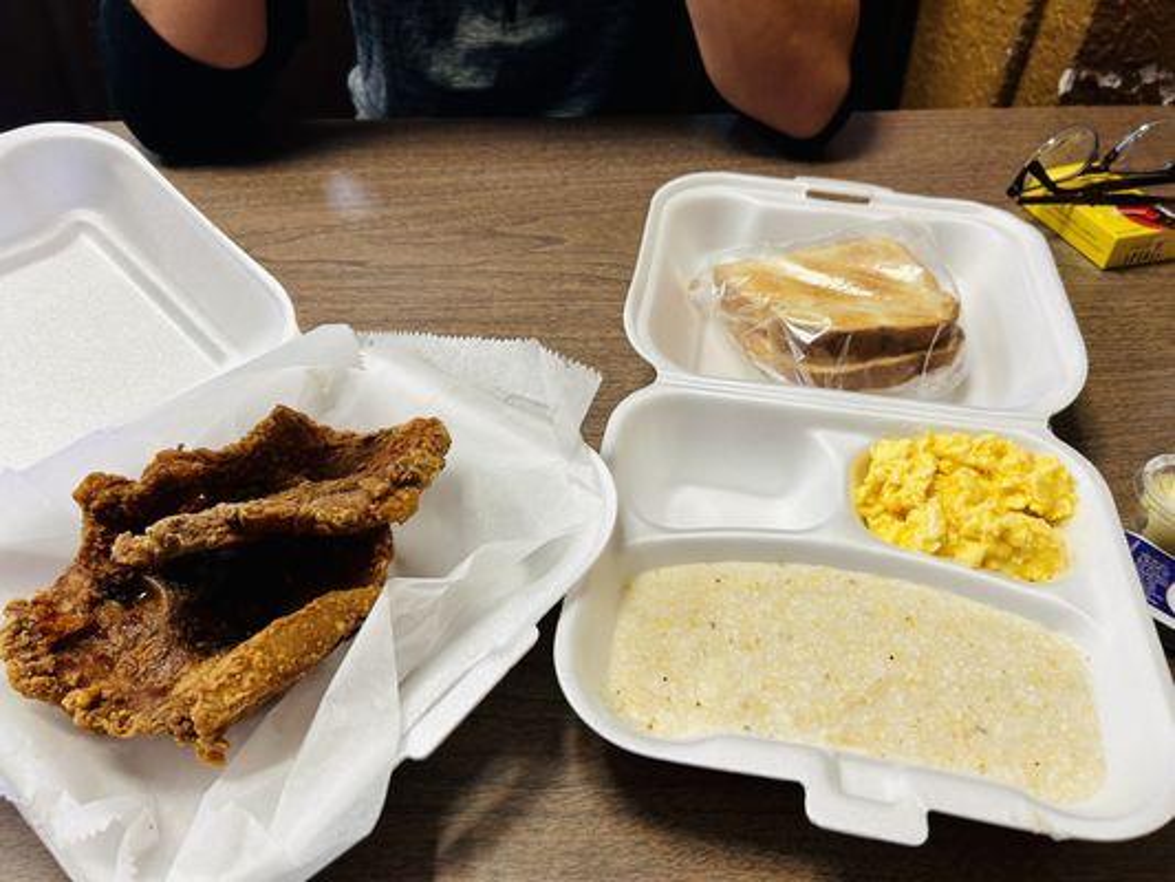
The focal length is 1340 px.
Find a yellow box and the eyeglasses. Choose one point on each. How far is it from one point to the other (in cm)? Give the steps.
Yellow box: at (1109, 232), depth ≈ 68.5 cm
Eyeglasses: at (1105, 173), depth ≈ 72.5 cm
Difference across the image ≈ 4.0 cm
Depth difference = 72.5 - 68.5 = 4.0 cm
Straight-line distance = √(difference across the image² + depth difference²) = √(4.0² + 4.0²) = 5.7 cm
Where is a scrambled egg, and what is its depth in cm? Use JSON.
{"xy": [968, 501], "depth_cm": 56.0}
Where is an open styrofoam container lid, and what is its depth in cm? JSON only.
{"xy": [810, 208], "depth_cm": 71.2}
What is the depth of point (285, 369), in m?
0.541
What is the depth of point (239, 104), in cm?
73.0
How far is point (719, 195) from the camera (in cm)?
71.2
